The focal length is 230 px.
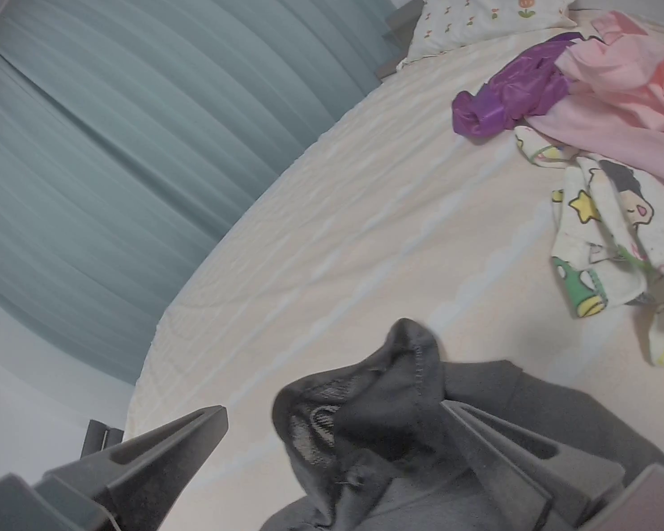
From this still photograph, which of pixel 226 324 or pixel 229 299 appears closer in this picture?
pixel 226 324

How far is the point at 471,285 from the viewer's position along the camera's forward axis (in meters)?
0.145

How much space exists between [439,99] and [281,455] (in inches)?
22.50

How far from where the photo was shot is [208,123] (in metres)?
0.954

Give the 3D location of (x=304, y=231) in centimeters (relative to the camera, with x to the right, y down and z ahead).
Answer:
(-4.4, -5.7, 37.9)

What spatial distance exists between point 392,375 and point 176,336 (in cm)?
70.3

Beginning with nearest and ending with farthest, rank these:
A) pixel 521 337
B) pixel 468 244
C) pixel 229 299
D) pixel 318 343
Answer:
pixel 521 337
pixel 468 244
pixel 318 343
pixel 229 299

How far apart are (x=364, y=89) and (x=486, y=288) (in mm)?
1367

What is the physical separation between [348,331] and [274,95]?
48.37 inches

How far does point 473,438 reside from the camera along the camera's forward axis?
5.8cm

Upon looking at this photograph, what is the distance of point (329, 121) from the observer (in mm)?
1131

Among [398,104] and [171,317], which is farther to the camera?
[171,317]

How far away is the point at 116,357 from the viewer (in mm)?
1354

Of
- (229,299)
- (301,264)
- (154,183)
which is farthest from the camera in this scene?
(154,183)

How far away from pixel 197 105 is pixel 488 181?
125.7 cm

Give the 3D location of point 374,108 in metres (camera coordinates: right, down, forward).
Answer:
(0.124, -0.454, 0.606)

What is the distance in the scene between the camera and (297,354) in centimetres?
21.3

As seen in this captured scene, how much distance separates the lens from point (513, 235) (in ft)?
0.465

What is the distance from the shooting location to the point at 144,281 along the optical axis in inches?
46.98

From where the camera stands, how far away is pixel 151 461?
3.7 cm

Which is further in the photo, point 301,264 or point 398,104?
point 398,104

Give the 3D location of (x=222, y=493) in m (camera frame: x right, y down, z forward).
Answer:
(-0.111, 0.226, 0.151)

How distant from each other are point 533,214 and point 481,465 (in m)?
0.167
